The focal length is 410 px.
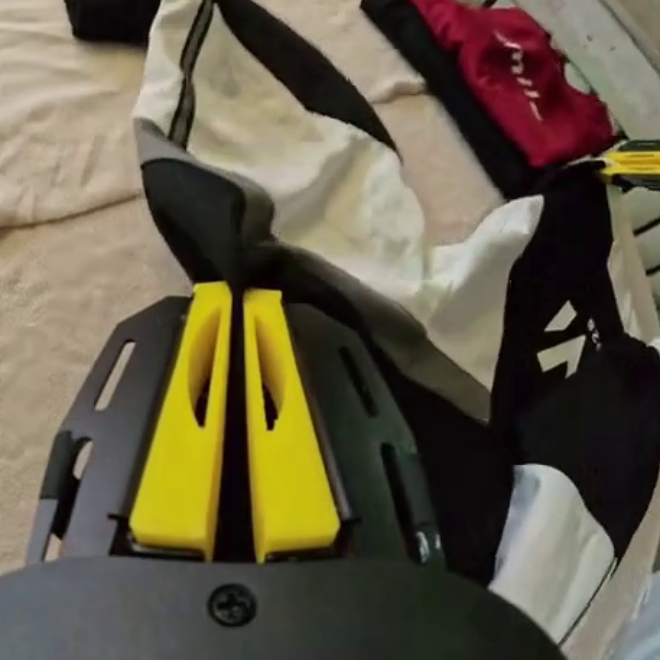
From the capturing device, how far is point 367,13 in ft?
1.451

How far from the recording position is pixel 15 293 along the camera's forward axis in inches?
7.37

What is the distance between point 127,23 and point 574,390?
52.3 centimetres

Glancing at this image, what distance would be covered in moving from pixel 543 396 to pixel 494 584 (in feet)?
0.583

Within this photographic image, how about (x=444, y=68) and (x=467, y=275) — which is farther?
(x=444, y=68)

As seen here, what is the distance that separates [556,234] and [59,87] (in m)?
0.530

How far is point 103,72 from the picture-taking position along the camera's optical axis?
0.804ft

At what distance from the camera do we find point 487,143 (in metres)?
0.433

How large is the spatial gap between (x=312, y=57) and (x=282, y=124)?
0.268ft

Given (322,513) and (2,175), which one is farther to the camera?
(2,175)

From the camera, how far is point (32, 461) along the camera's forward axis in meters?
0.174

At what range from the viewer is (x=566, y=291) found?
0.448 metres

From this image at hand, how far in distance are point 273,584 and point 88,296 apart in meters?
0.216

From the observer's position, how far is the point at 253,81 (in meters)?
0.283

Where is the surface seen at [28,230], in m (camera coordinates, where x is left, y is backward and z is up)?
(0.184, -0.198, 0.060)

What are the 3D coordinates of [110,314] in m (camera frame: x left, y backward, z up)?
(0.129, -0.215, 0.008)

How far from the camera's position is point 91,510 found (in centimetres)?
5.8

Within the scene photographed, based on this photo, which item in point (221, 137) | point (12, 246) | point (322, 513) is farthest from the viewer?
point (221, 137)

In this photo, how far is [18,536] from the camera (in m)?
0.159

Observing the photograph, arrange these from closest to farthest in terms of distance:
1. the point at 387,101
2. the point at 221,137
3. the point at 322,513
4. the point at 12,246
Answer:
the point at 322,513 → the point at 12,246 → the point at 221,137 → the point at 387,101

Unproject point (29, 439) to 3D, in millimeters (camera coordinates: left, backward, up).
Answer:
(159, -176, -65)

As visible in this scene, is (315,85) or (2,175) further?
(315,85)

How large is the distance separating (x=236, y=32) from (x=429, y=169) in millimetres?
234
